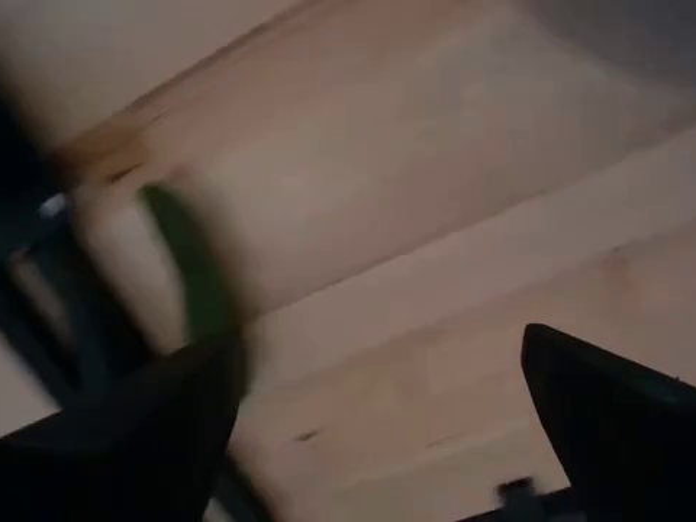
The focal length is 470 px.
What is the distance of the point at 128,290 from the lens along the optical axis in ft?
0.943

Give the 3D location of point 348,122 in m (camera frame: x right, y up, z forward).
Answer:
(0.000, 0.071, 0.243)

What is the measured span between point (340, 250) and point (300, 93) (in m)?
0.086

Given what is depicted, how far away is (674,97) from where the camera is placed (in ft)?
0.746

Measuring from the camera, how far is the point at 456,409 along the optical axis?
0.302m

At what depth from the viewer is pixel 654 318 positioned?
0.270 metres

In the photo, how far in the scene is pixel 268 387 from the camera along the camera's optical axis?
0.305 meters

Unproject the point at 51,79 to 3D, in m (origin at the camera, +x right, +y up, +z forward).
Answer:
(-0.157, 0.096, 0.246)

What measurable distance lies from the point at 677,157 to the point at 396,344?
180 millimetres

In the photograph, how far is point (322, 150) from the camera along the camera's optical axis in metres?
0.249

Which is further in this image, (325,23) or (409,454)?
(409,454)

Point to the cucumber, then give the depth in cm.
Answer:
[193,276], 27.1 cm

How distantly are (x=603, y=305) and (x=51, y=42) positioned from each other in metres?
0.332

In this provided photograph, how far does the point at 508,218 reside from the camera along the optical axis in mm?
255

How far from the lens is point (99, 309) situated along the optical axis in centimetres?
26.8

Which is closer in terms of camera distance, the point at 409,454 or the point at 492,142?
the point at 492,142

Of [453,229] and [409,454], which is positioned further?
[409,454]

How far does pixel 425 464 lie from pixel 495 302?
0.422 feet
